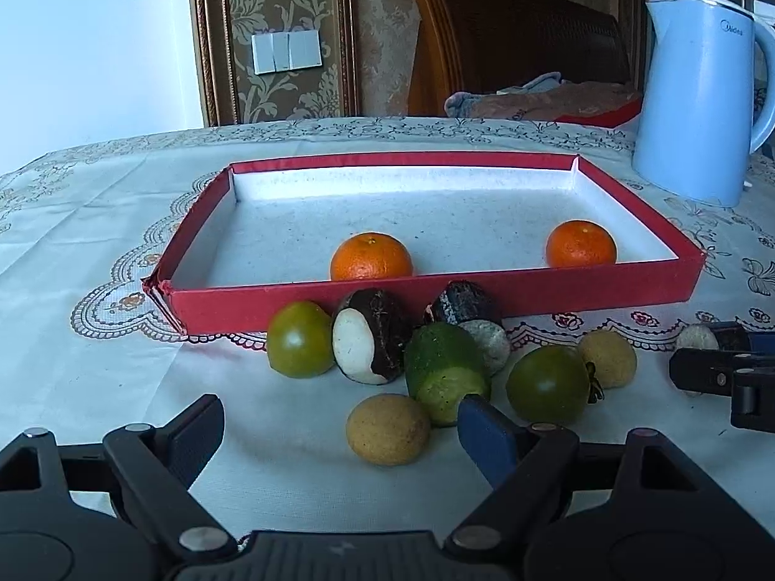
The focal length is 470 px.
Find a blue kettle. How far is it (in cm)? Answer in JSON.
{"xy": [702, 94], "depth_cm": 34.9}
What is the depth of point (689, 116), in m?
0.37
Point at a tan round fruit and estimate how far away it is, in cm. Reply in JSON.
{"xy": [388, 429], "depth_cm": 16.0}
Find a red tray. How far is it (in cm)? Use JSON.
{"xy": [427, 298], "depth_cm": 22.0}
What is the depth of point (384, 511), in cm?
15.0
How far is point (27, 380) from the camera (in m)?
0.21
